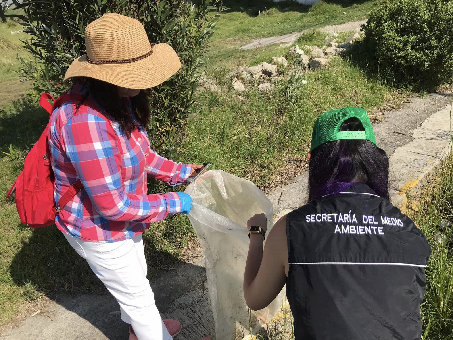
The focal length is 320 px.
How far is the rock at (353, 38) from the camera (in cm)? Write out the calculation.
Edges: (345, 43), (358, 34)
Real size ≈ 37.1 cm
Apparent size = √((358 − 345)² + (43 − 34)²) = 16 px
Depth = focal length × real size ÷ apparent size = 320 × 37.1 ÷ 16 = 742.0 cm
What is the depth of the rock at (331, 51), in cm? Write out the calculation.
Edges: (324, 51), (338, 51)
Real size ≈ 32.1 cm
Apparent size = 338 − 324 = 14 px
Depth = focal length × real size ÷ apparent size = 320 × 32.1 ÷ 14 = 733.7 cm
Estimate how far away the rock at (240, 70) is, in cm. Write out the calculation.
Edges: (233, 70), (248, 67)
Real size ≈ 29.6 cm
Apparent size = √((248 − 233)² + (70 − 67)²) = 15 px
Depth = focal length × real size ÷ apparent size = 320 × 29.6 ÷ 15 = 631.5 cm
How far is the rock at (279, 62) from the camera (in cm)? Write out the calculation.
Edges: (271, 59), (287, 64)
Real size ≈ 37.6 cm
Apparent size = √((287 − 271)² + (64 − 59)²) = 17 px
Depth = focal length × real size ÷ apparent size = 320 × 37.6 ÷ 17 = 707.8 cm
